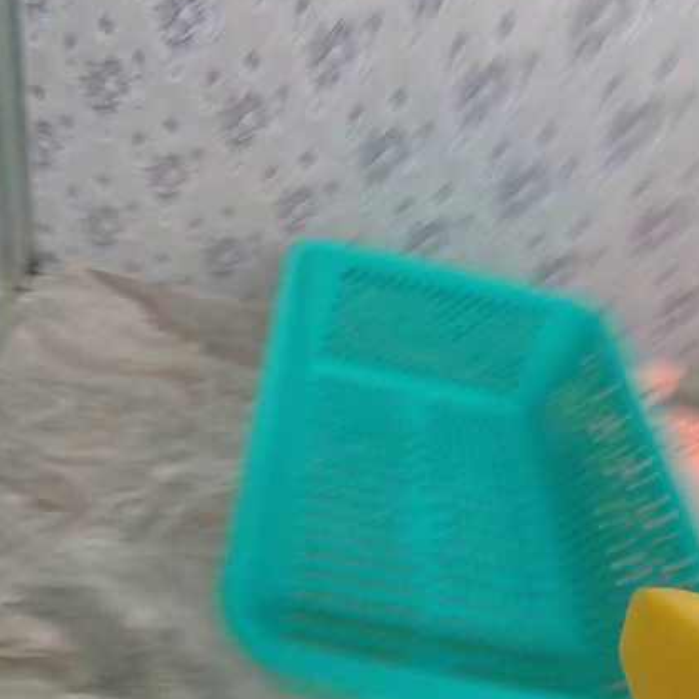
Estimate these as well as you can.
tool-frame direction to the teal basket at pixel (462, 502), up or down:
Down.
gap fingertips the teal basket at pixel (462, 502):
41 centimeters.
